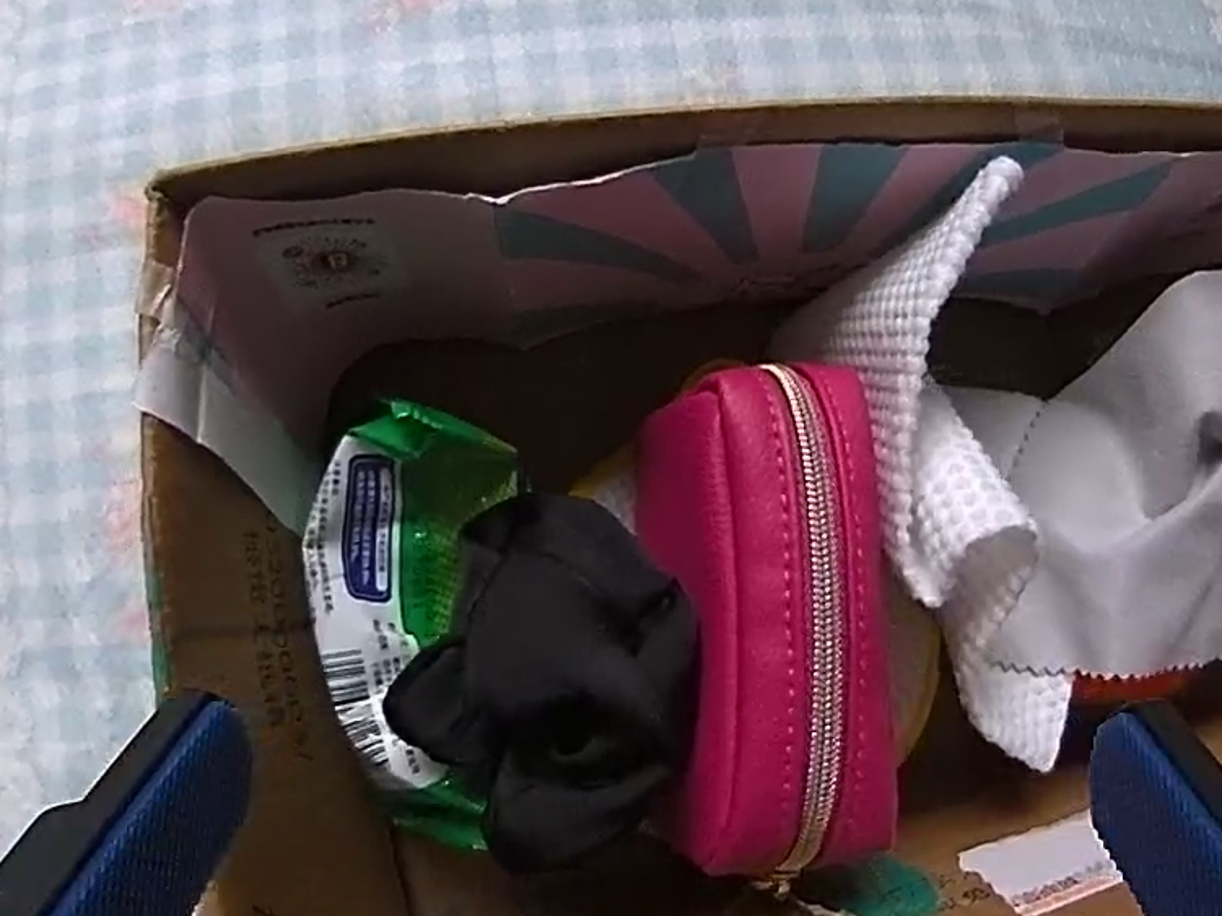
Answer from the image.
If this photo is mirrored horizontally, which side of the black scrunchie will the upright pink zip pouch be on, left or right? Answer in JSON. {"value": "left"}
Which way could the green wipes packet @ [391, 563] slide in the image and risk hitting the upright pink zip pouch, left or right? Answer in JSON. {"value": "right"}
